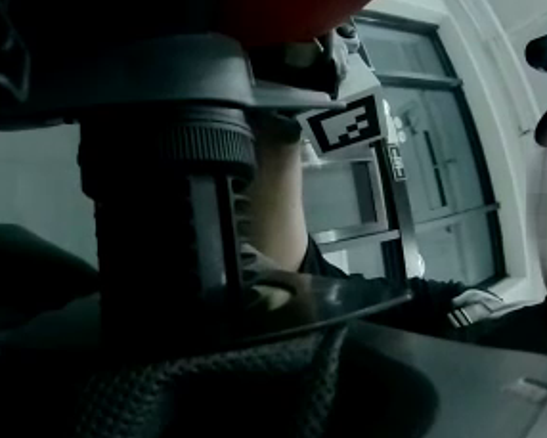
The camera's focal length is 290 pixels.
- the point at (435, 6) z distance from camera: 3.29 metres.
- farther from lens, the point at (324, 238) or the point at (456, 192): The point at (456, 192).
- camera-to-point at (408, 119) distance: 3.26 metres.
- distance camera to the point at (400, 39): 3.44 metres.
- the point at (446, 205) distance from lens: 3.36 metres.
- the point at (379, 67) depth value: 3.16 metres.
